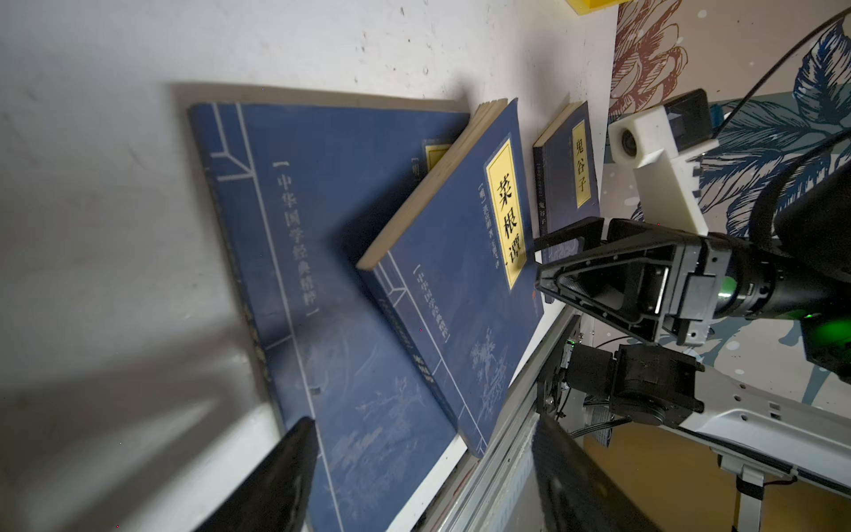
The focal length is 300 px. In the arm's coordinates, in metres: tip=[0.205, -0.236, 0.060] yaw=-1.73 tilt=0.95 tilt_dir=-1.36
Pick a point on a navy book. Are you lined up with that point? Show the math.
Navy book: pixel (565, 176)
Where the gripper would land if it went straight down: (338, 386)
Offset right in the picture ≈ 0.300 m
Offset up in the picture ≈ 0.096 m
Picture right, in the arm's axes = (cos(yaw), sin(yaw)) = (cos(-1.73), sin(-1.73)) = (-0.159, -0.987)
Picture up, in the arm's axes = (-sin(yaw), cos(yaw)) = (0.987, -0.159)
Move = offset right × picture right + offset up × picture up = 0.300 × (-0.159, -0.987) + 0.096 × (0.987, -0.159) = (0.047, -0.311) m
Target = tip + move = (0.205, -0.236) + (0.047, -0.311) = (0.252, -0.547) m
Length of the move = √(0.047² + (-0.311)²) = 0.315 m
Lined up (within 0.02 m)? 0.315 ≥ 0.02, so no
